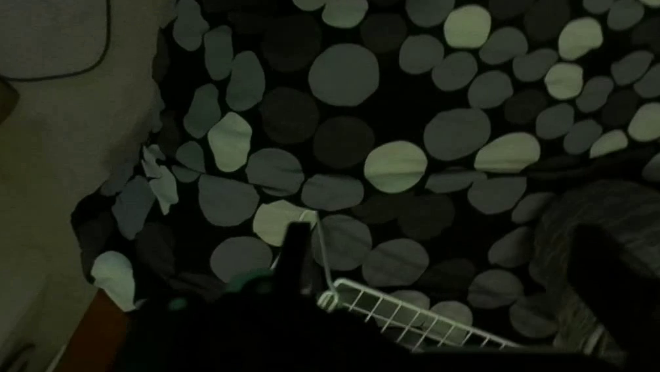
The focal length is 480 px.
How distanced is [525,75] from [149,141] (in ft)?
2.102

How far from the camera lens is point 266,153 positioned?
65.3 cm

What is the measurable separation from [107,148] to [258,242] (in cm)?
95.8

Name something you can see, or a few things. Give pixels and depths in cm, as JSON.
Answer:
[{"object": "rack", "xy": [399, 311], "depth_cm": 77.3}]

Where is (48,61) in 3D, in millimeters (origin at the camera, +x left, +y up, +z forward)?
(757, 335, 1335)

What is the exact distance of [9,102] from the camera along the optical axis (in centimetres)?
135.9

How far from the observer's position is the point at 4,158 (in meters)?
1.482

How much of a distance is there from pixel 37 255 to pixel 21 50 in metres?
0.708

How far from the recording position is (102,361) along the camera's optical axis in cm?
76.0

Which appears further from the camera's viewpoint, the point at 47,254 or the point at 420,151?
the point at 47,254

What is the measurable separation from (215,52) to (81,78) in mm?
862

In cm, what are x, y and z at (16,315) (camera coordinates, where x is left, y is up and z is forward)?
(95.9, -39.8, 151.5)

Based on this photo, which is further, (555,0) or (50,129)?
(50,129)

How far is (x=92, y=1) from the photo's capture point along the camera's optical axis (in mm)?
1258

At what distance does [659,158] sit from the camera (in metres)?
0.665

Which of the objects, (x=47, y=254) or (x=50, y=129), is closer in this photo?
(x=50, y=129)

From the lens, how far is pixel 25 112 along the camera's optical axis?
4.627 feet

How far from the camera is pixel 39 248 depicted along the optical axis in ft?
5.418
